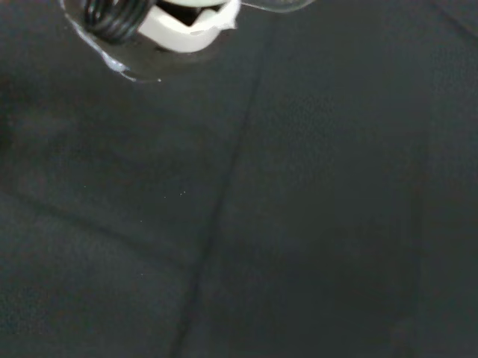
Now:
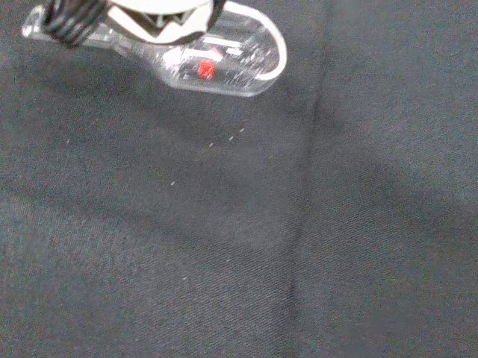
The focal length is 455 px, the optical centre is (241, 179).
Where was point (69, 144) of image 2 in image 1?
[86, 184]
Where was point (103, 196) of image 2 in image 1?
[102, 219]
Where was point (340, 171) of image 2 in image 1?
[234, 220]
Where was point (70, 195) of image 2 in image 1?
[83, 216]
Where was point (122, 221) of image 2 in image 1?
[110, 235]
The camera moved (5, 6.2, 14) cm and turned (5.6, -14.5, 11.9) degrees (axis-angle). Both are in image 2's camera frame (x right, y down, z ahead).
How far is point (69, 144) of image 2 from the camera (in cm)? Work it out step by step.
In image 1: (86, 184)
Lens distortion: small
Without the rotation = (86, 184) rotated by (-5.6, 14.5, -11.9) degrees = (214, 246)
Shift in x = 214 − 69 = 145 px
Pixels from centre = 214 − 241 = -27 px
Depth = (focal length × move right − pixels from centre × move ahead) / shift = (455 × 5 − (-27) × 14) / 145 = (2275 − (-378)) / 145 = 2653 / 145 = 18.3 cm
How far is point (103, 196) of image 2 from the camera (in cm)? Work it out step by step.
In image 1: (102, 219)
Lens distortion: small
Without the rotation = (102, 219) rotated by (-5.6, 14.5, -11.9) degrees = (235, 277)
Shift in x = 235 − 103 = 132 px
Pixels from centre = 235 − 241 = -6 px
Depth = (focal length × move right − pixels from centre × move ahead) / shift = (455 × 5 − (-6) × 14) / 132 = (2275 − (-84)) / 132 = 2359 / 132 = 17.9 cm
